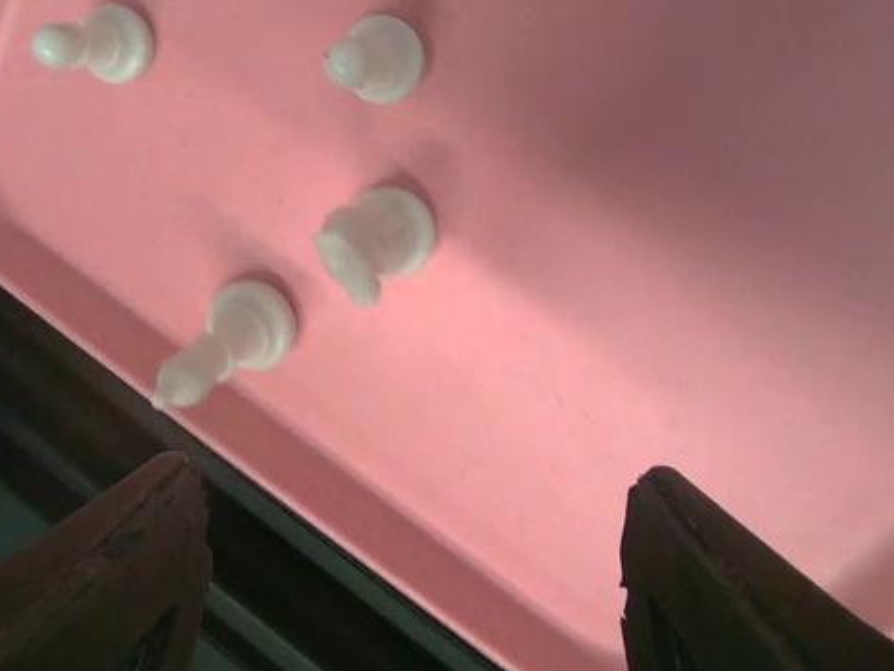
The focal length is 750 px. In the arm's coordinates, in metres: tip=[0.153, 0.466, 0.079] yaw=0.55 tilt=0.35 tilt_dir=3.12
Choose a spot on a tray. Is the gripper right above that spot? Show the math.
Tray: at (720, 68)
Spot straight below the gripper: (509, 337)
Offset right in the image ≈ 0.033 m
Offset up in the image ≈ 0.052 m
Image right, in the arm's axes = (cos(yaw), sin(yaw)) = (cos(0.55), sin(0.55)) = (0.853, 0.523)
Image up, in the arm's axes = (-sin(yaw), cos(yaw)) = (-0.523, 0.853)
Move = offset right × image right + offset up × image up = 0.033 × (0.853, 0.523) + 0.052 × (-0.523, 0.853) = (0.001, 0.062) m
Target = tip + move = (0.153, 0.466) + (0.001, 0.062) = (0.154, 0.528) m
Length of the move = √(0.001² + 0.062²) = 0.062 m
Lined up (within 0.02 m)? 0.062 ≥ 0.02, so no
